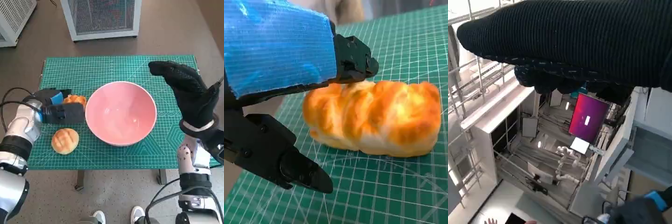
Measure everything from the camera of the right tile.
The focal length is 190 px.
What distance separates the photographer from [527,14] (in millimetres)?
62

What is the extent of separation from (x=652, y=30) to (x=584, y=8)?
0.020 m

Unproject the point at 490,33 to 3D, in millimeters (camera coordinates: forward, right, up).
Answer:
(68, -26, 30)

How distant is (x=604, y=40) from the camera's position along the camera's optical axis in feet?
0.184

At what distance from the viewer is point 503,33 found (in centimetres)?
6.6

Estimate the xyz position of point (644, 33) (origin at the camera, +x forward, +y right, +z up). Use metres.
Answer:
(0.052, 0.023, 0.021)

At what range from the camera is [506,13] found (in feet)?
0.216

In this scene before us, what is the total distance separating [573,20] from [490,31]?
0.105ft

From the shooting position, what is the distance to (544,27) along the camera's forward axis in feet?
0.198

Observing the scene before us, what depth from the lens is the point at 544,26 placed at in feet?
0.197

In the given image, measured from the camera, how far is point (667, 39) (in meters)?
0.051

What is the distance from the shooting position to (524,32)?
0.207 feet

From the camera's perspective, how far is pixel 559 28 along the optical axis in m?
0.059

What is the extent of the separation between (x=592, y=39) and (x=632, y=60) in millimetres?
13

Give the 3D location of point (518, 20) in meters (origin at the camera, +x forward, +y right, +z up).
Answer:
(0.063, -0.014, 0.032)
